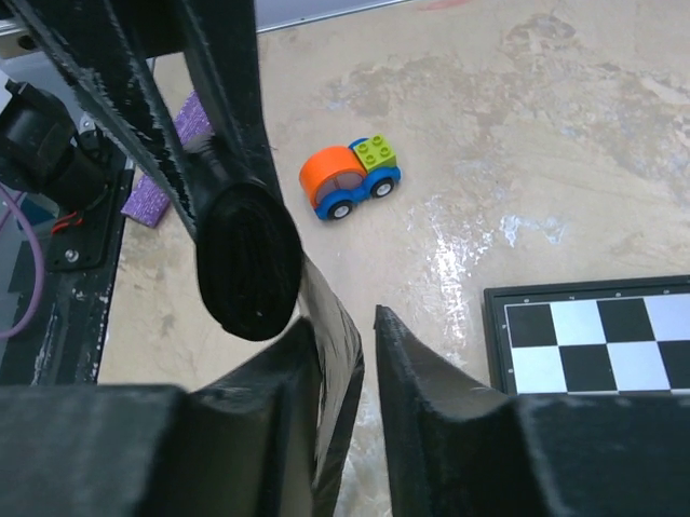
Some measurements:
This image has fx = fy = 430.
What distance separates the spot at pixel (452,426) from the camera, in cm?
~4.3 centimeters
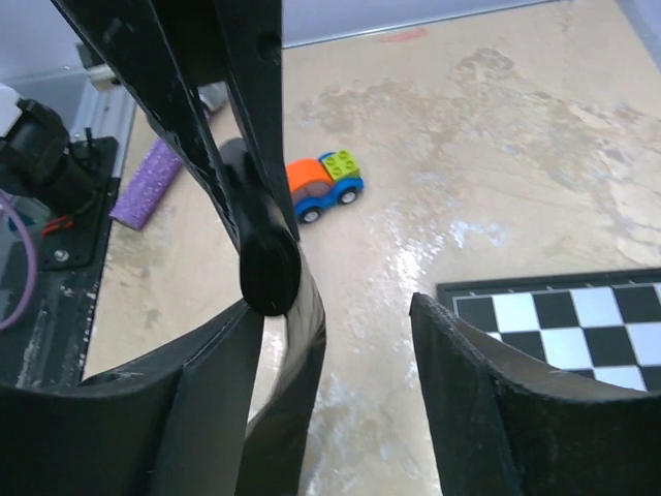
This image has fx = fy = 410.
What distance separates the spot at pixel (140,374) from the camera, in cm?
~7.6 centimeters
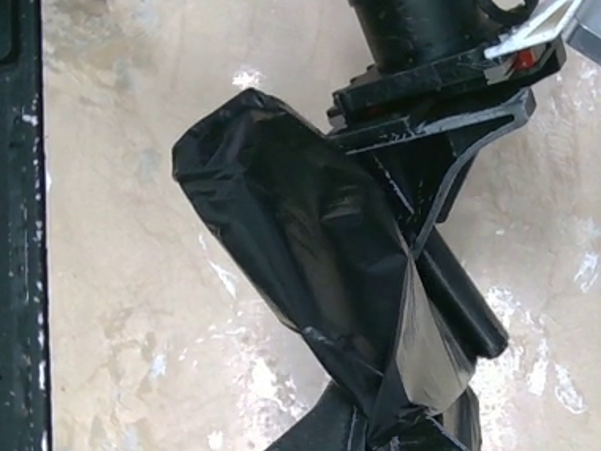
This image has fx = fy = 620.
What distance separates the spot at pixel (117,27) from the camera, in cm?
~44.5 centimeters
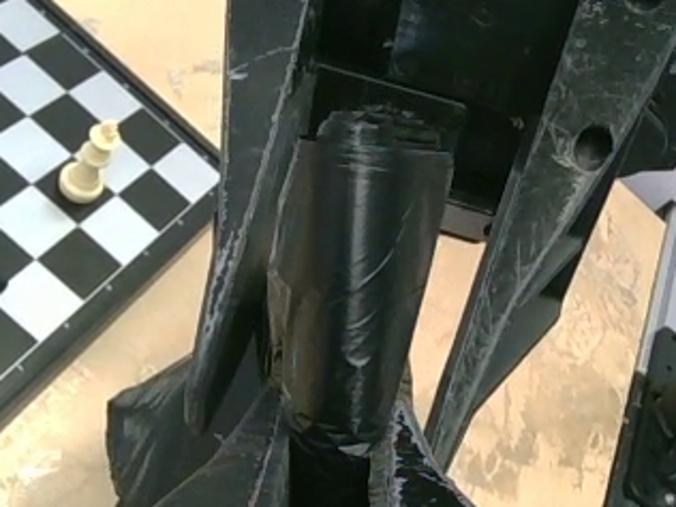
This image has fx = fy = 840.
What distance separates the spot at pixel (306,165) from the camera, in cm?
~11.0 centimeters
